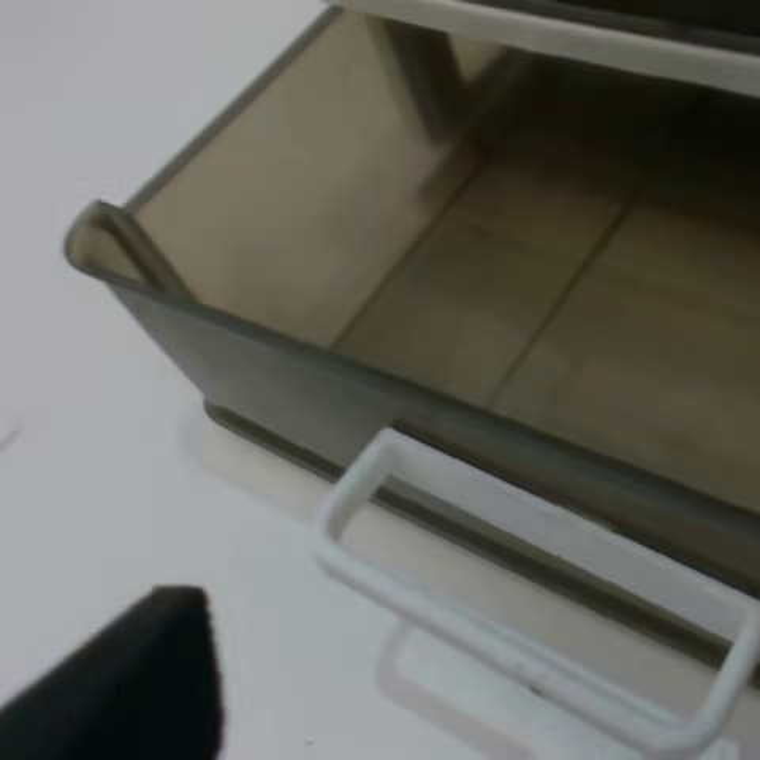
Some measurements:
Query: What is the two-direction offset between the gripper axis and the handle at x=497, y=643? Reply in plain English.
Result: Correction is 0.6 cm left and 6.0 cm down.
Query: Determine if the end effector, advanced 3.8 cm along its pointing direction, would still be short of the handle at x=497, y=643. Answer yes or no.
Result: Yes.
